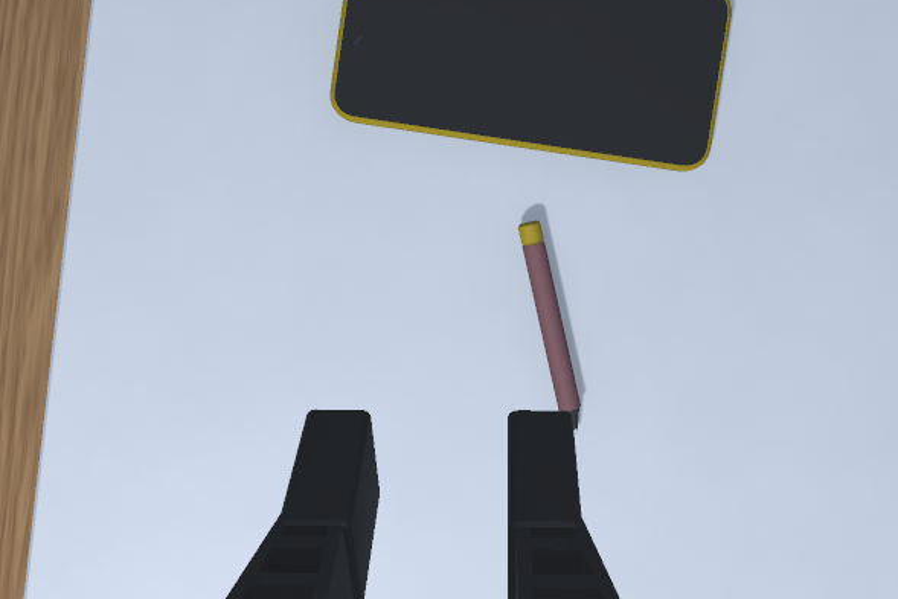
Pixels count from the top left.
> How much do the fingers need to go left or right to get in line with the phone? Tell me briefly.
2.0 cm right.
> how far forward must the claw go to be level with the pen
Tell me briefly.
The pen: 16.8 cm.
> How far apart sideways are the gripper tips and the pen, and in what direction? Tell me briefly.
Approximately 2.9 cm right.
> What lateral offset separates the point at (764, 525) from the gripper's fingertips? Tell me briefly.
11.9 cm right or so.
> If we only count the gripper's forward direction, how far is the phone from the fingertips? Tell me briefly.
22.2 cm forward.
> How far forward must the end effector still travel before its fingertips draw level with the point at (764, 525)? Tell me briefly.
13.5 cm or so.
